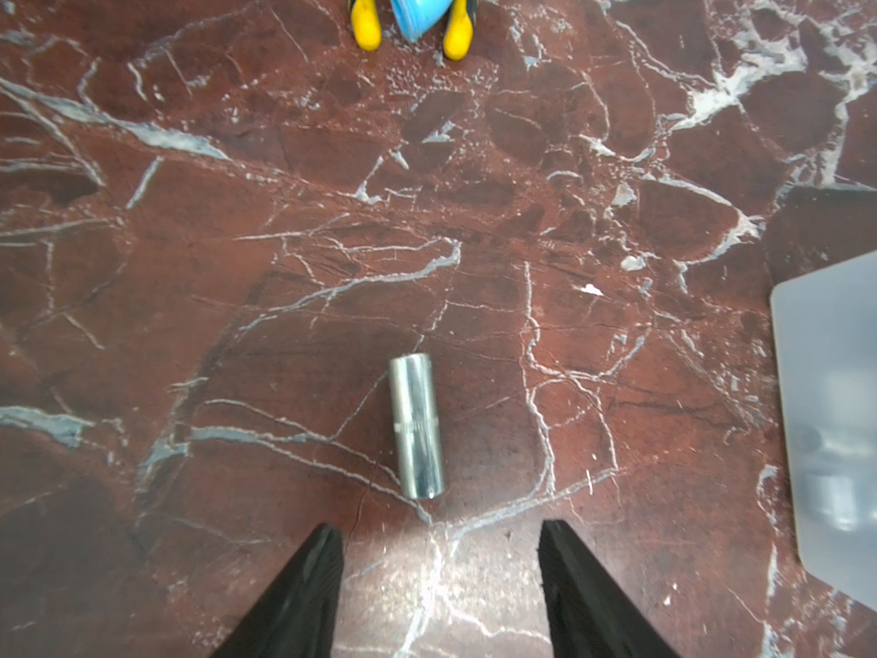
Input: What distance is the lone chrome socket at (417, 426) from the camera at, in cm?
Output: Maybe 13.2cm.
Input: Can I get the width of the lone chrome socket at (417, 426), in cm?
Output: 1.6cm or so.
